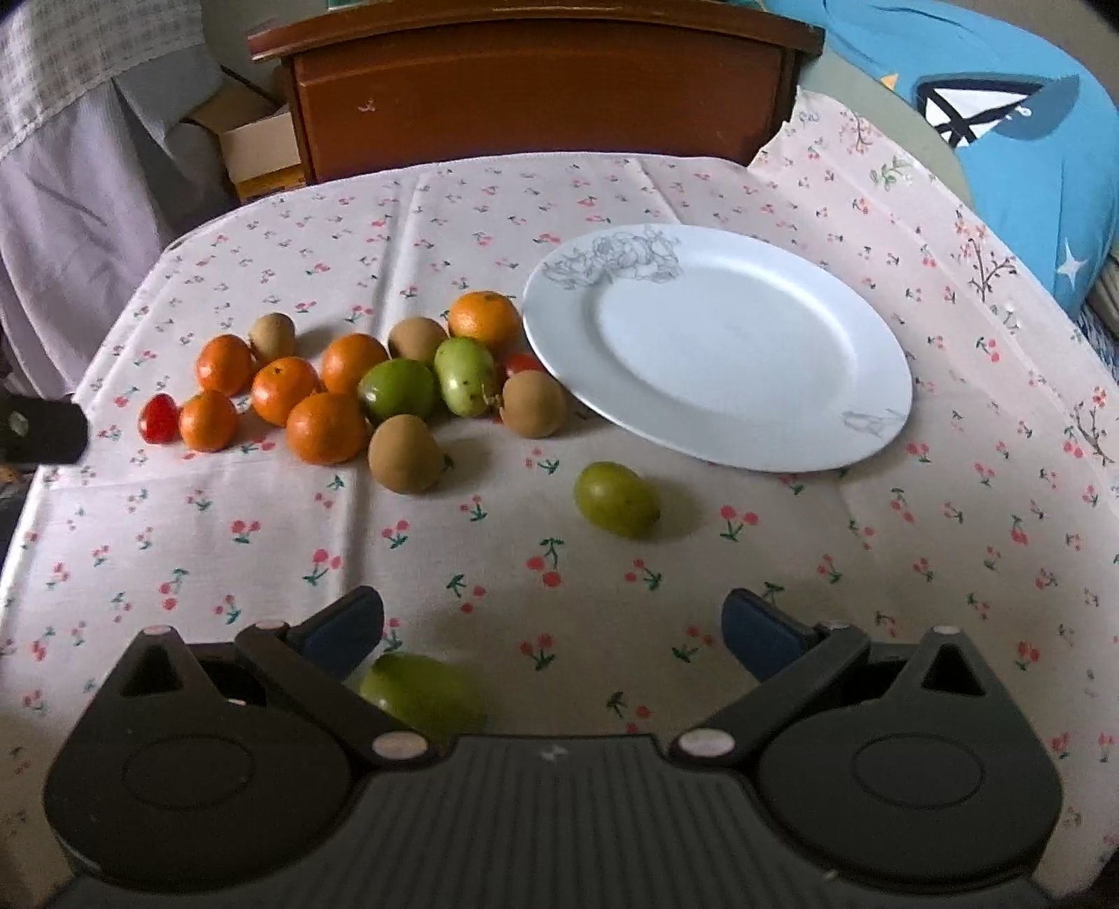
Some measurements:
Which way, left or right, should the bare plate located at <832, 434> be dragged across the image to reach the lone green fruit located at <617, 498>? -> left
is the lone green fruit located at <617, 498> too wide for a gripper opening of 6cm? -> no
